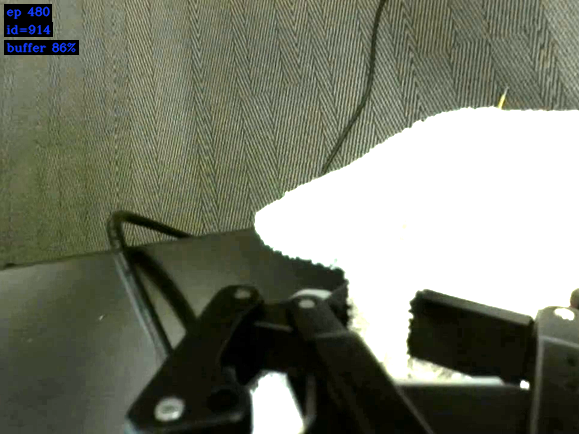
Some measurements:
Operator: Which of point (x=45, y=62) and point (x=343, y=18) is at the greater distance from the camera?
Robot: Point (x=45, y=62).
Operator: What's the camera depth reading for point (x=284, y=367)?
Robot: 119 mm.
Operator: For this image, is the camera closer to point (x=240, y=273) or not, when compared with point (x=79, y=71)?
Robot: Yes.
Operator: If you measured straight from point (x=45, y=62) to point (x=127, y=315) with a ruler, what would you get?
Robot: 1340 mm.
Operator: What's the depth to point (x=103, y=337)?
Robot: 228 mm.
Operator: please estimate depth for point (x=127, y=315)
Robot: 225 mm.
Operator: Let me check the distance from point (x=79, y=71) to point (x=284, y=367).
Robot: 1357 mm.
